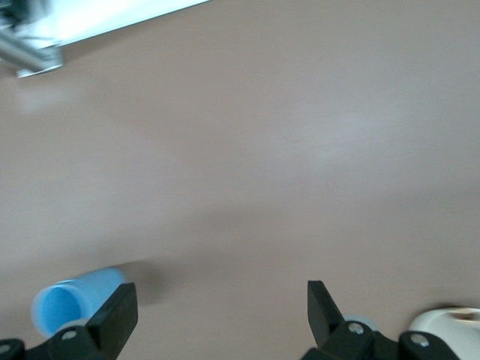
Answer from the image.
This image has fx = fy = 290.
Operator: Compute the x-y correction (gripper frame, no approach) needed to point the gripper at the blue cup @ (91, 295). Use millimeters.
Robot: The gripper should go 223 millimeters left and 153 millimeters down.
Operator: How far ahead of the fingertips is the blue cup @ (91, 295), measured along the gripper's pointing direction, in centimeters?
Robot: That'd be 27.4 centimeters.
